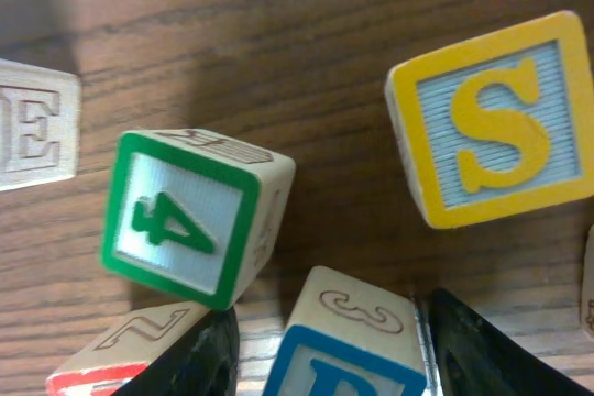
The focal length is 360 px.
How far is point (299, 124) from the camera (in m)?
0.093
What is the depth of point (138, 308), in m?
0.110
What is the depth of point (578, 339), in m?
0.094
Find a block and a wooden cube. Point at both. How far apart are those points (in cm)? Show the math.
Block: pixel (492, 98), depth ≈ 5.8 cm
Wooden cube: pixel (350, 351), depth ≈ 7.0 cm
Gap across the image ≈ 5.1 cm
Depth gap = 7.0 − 5.8 = 1.2 cm
Straight-line distance = √(gap across the image² + depth gap²) = √(5.1² + 1.2²) = 5.2 cm
